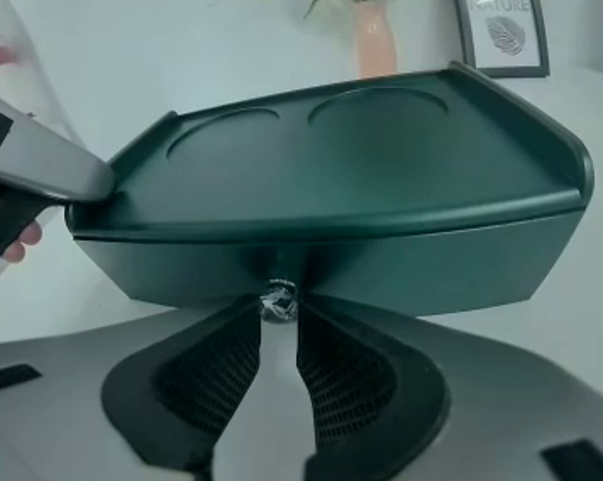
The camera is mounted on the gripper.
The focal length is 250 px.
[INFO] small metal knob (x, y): <276, 302>
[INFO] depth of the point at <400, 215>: 8.4 cm.
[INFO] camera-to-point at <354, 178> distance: 10.2 cm.
